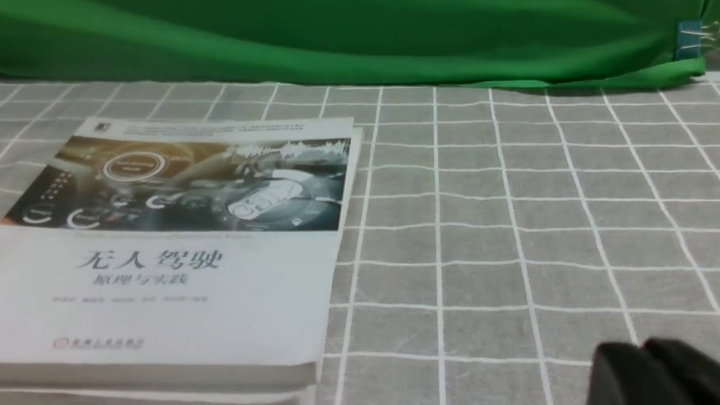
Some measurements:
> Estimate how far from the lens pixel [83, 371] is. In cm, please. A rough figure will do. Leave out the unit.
31
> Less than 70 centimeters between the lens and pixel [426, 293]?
Yes
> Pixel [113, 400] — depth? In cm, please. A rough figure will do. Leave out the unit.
31
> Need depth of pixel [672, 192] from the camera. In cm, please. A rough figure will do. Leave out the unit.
48
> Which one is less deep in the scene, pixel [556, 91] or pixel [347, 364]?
pixel [347, 364]
